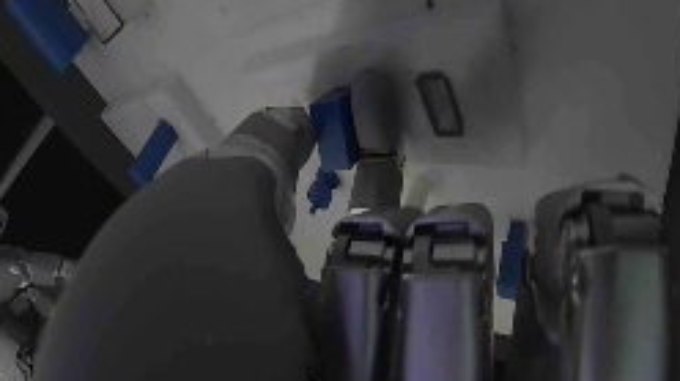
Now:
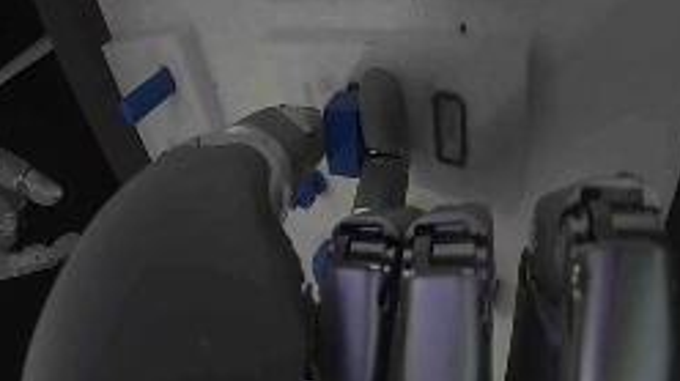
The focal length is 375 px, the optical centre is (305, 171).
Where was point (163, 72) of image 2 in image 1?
[162, 125]
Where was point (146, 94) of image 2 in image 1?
[153, 150]
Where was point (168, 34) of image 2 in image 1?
[157, 88]
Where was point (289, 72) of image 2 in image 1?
[276, 94]
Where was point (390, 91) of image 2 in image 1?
[379, 88]
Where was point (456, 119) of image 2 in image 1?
[444, 94]
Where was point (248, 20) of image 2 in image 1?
[225, 55]
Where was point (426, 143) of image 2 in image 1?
[419, 124]
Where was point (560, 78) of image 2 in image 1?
[540, 21]
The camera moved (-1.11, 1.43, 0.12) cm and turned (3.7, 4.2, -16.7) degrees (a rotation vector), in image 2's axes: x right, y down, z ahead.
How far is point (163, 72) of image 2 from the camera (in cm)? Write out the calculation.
Same point in image 1: (162, 125)
Lens distortion: too large to triangulate
Depth by eye ≈ 23.5 cm
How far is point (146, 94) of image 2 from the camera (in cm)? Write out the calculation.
Same point in image 1: (153, 150)
Lens distortion: too large to triangulate
Depth by eye ≈ 22.7 cm
